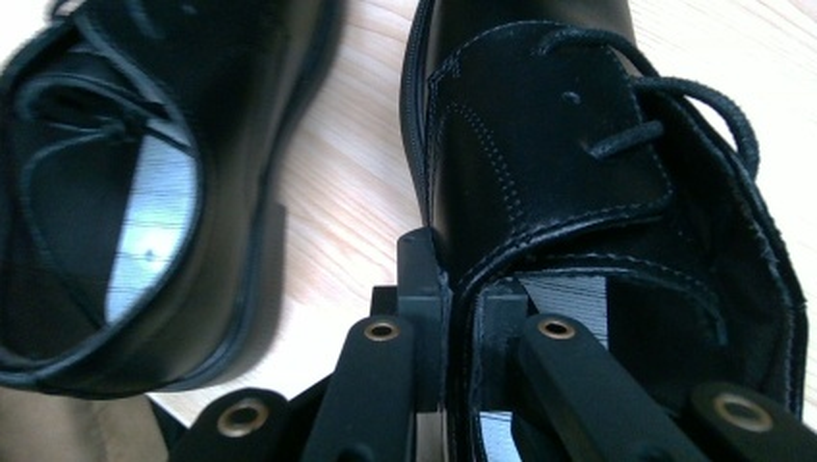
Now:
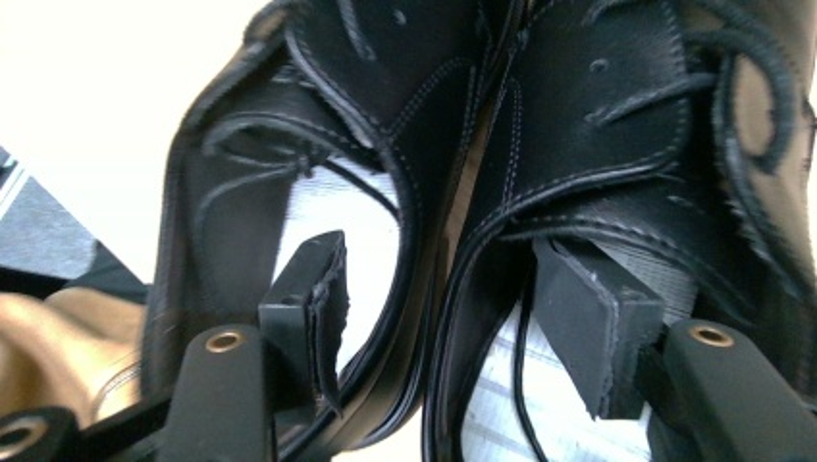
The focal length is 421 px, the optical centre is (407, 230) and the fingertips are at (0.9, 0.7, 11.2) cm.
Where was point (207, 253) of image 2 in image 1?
[38, 212]
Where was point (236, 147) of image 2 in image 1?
[57, 116]
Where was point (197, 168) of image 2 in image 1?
[19, 134]
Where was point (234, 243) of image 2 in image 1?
[73, 204]
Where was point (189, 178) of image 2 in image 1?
[13, 143]
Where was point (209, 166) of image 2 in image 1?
[30, 132]
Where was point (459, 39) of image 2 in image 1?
[244, 30]
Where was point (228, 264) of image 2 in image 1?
[67, 223]
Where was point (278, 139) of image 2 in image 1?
[98, 109]
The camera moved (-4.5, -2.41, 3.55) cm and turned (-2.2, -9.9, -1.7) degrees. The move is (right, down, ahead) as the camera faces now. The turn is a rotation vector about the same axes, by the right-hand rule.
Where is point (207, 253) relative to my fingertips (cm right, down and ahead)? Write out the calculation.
Match in image 1: (38, 212)
Lens distortion: small
Without the rotation = (38, 212) rotated by (2.2, 9.9, 1.7) degrees = (151, 190)
Parallax in y = 190 - 253 = -63 px
Pixels from centre = 190 - 230 = -40 px
Depth = (focal length * move down - pixels from centre * move ahead) / parallax = (421 * (-2.41) - (-40) * 3.55) / (-63) = (-1014.61 - (-142)) / (-63) = -872.61 / (-63) = 13.9 cm
Right of the camera = (x - centre x) * depth / focal length = (207 - 407) * 13.9 / 421 = -6.6 cm
Down from the camera = (y - centre y) * depth / focal length = (253 - 230) * 13.9 / 421 = 0.8 cm
From the fingertips = (right, down, depth) - fingertips = (-6.6, 0.8, 13.9) - (0.9, 0.7, 11.2) = (-7.5, 0.1, 2.7) cm
Between the fingers? no
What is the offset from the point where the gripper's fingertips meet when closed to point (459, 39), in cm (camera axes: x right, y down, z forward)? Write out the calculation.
Match in image 1: (244, 30)
Lens distortion: small
Without the rotation = (244, 30) rotated by (2.2, 9.9, 1.7) degrees = (327, 17)
Parallax in x = 327 - 459 = -132 px
Pixels from centre = 327 - 407 = -80 px
Depth = (focal length * move right - pixels from centre * move ahead) / parallax = (421 * (-4.5) - (-80) * 3.55) / (-132) = (-1894.5 - (-284)) / (-132) = -1610.5 / (-132) = 12.2 cm
Right of the camera = (x - centre x) * depth / focal length = (459 - 407) * 12.2 / 421 = 1.5 cm
Down from the camera = (y - centre y) * depth / focal length = (39 - 230) * 12.2 / 421 = -5.5 cm
From the fingertips = (right, down, depth) - fingertips = (1.5, -5.5, 12.2) - (0.9, 0.7, 11.2) = (0.6, -6.2, 1.0) cm
Between the fingers? no
